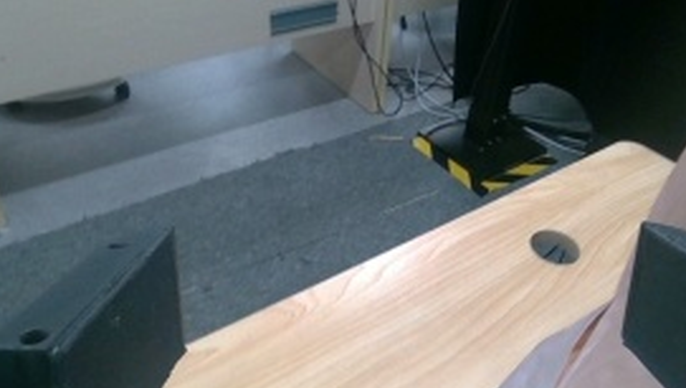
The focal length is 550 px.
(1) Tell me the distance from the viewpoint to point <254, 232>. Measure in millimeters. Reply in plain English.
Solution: Point <254, 232> sits 1409 millimeters from the camera.
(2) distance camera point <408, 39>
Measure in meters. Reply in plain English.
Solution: Seen from the camera, point <408, 39> lies at a depth of 2.25 meters.
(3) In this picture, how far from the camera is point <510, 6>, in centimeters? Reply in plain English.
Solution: In this image, the depth of point <510, 6> is roughly 147 centimeters.
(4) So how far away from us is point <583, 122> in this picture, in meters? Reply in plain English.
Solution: The estimated depth of point <583, 122> from the camera is 1.77 meters.
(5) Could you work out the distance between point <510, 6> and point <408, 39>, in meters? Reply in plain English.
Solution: From point <510, 6> to point <408, 39> it is 0.81 meters.
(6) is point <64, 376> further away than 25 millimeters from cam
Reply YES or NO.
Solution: YES
